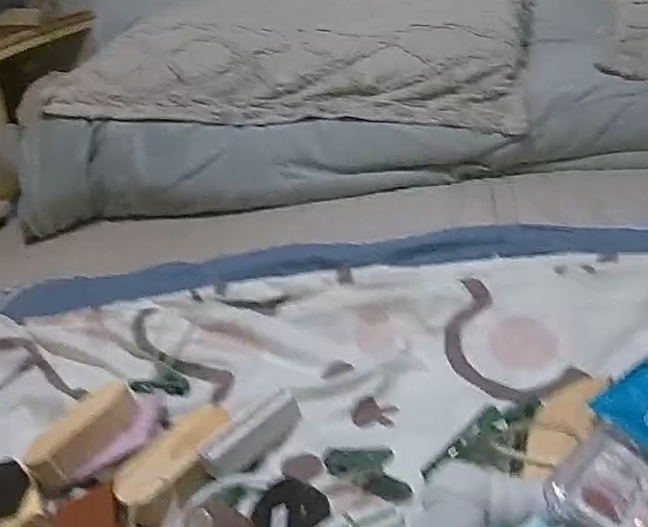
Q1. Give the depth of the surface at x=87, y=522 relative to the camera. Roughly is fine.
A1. 12 inches.

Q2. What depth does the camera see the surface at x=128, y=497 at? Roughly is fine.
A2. 12 inches.

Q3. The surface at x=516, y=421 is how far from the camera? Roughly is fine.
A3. 11 inches.

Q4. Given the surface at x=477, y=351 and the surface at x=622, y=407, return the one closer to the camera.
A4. The surface at x=622, y=407.

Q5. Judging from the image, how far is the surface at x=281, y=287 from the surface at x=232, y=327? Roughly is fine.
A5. 2 inches.

